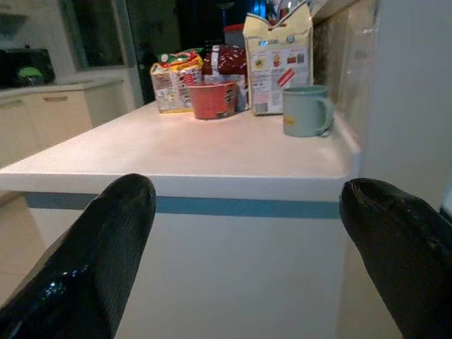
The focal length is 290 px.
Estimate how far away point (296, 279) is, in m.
0.457
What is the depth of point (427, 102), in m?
0.295
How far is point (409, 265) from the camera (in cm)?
6.7
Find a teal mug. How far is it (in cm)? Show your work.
Position in the image: (308, 109)
Opposite edges: (283, 111), (333, 110)
Apparent span = √((333 − 283)² + (111 − 110)²) = 50 px
Real span ≈ 8.9 cm
Distance from the camera = focal length × real span / apparent span = 290 × 8.9 / 50 = 51.6 cm
